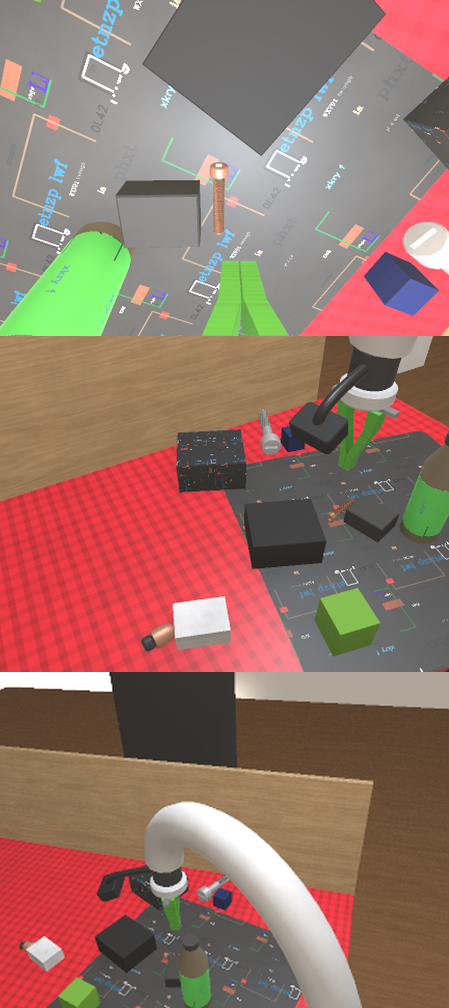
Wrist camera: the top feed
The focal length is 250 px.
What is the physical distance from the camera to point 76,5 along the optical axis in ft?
0.556

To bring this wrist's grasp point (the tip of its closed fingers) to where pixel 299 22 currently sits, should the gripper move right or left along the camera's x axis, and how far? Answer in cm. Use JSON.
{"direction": "right", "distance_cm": 3.2}

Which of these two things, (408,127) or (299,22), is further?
(408,127)

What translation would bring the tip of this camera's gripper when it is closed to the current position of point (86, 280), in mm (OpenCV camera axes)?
(-103, 17, 31)

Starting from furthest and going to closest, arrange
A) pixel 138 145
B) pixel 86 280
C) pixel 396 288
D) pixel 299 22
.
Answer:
1. pixel 396 288
2. pixel 138 145
3. pixel 86 280
4. pixel 299 22

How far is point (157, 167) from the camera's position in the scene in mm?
215

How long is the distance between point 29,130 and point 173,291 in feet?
0.652

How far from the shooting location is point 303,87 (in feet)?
0.487

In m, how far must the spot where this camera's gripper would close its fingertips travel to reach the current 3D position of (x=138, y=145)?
0.128

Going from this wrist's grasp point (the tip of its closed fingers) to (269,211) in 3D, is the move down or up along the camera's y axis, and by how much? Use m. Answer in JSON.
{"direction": "up", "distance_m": 0.020}

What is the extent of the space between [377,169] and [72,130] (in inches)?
10.13

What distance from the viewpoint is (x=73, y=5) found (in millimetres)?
169

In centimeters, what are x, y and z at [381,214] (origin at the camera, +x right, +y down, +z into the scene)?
(15.0, 4.5, 24.3)

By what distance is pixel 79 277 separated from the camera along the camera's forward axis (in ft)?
0.569

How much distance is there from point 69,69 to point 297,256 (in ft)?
0.838

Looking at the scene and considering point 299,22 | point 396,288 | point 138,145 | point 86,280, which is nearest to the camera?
point 299,22

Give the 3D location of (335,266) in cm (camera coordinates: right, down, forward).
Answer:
(11.5, 10.2, 26.4)

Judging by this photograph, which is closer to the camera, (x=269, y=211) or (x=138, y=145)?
(x=138, y=145)

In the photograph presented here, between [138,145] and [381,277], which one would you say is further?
[381,277]

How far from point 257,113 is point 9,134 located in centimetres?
19.4

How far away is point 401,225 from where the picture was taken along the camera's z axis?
24.8 cm

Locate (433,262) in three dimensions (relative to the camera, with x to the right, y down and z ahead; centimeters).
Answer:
(18.2, 8.2, 22.1)

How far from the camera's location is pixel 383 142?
0.215 meters

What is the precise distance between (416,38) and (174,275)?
289mm

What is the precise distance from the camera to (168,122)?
0.660 feet

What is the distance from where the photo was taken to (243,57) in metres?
0.141

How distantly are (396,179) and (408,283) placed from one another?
0.094m
